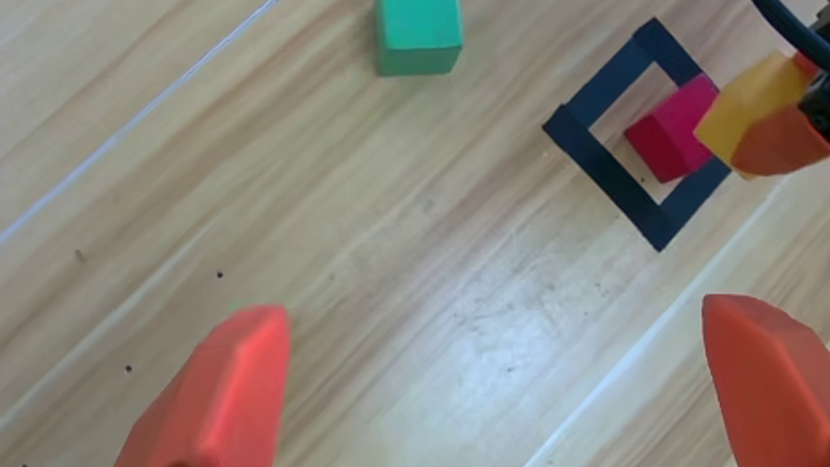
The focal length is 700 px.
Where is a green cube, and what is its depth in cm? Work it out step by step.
Pixel: (417, 6)
Edges: (376, 25), (460, 22)
Size in pixels = sqrt((460 - 376)^2 + (25 - 22)^2) = 84 px
True size: about 4.3 cm
Distance from the camera = focal length * true size / size in pixels = 700 * 4.3 / 84 = 35.8 cm
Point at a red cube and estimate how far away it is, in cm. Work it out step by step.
Pixel: (663, 139)
Edges: (662, 101), (708, 161)
Size in pixels = sqrt((708 - 662)^2 + (161 - 101)^2) = 76 px
True size: about 4.2 cm
Distance from the camera = focal length * true size / size in pixels = 700 * 4.2 / 76 = 38.7 cm
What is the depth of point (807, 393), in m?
0.10
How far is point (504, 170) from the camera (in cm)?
40.5
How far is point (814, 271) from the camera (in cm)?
43.9
